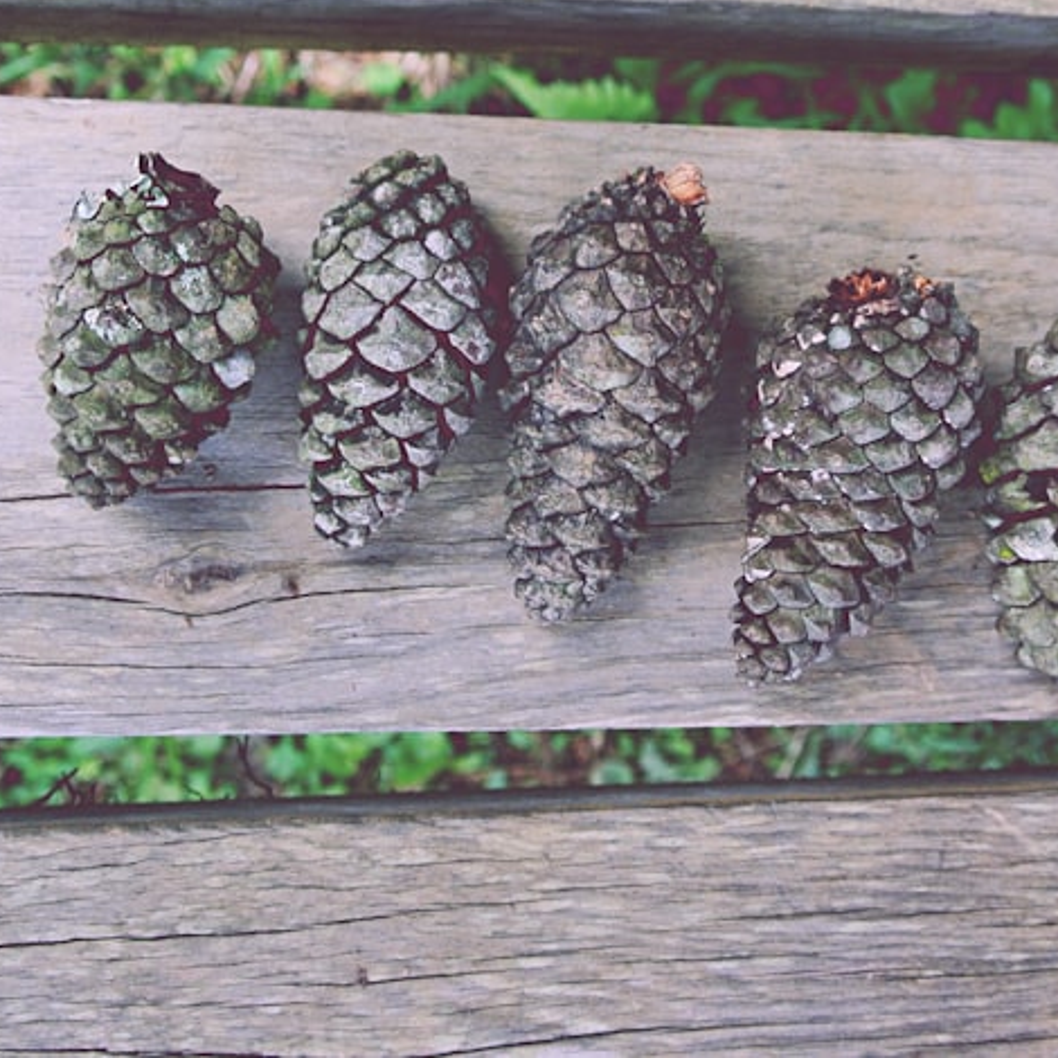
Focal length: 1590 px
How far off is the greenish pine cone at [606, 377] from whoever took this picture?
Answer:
24.6 cm
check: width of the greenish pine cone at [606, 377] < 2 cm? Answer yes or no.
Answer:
No
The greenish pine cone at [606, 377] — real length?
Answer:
7.3 cm
